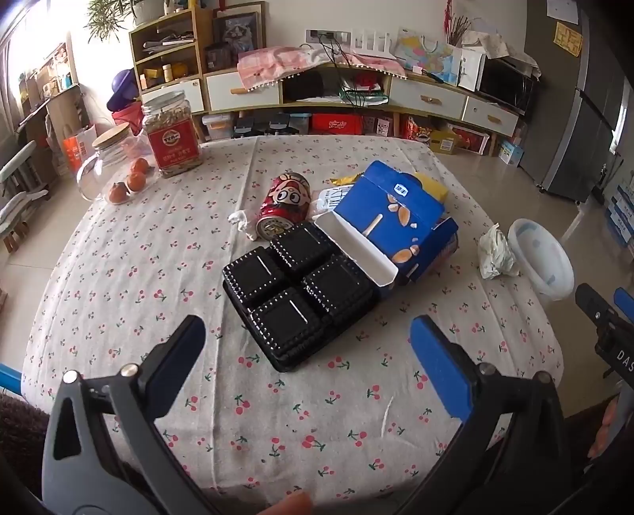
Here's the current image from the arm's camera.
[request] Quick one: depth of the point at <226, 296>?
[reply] 23.9 cm
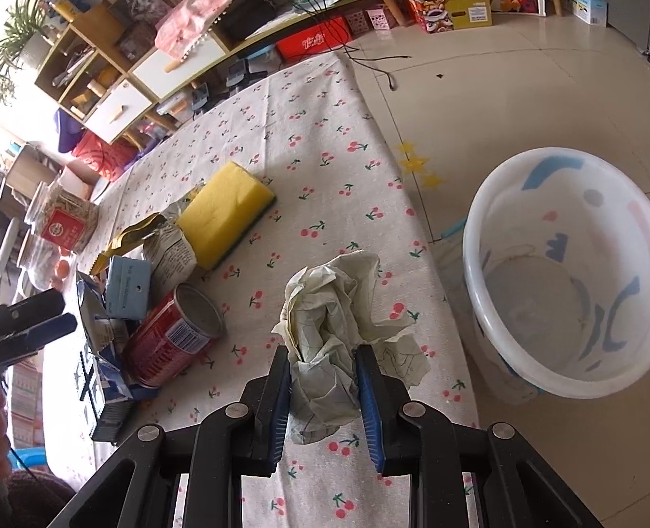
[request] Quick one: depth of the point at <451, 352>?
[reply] 15.8 cm
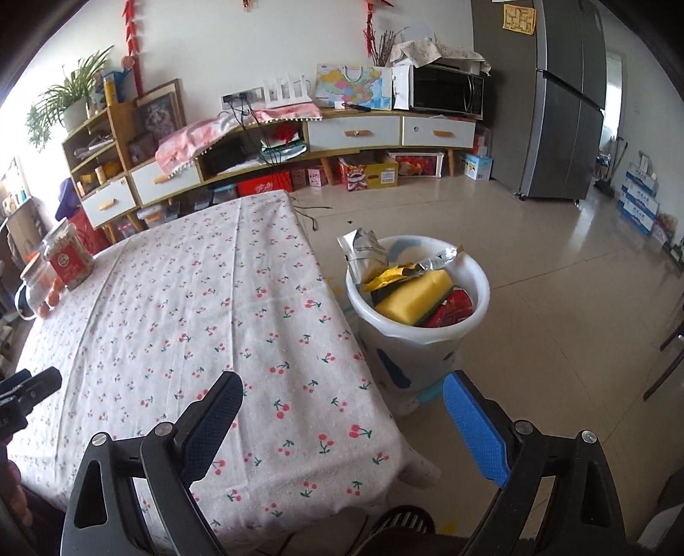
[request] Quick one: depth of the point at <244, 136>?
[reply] 112.7 cm
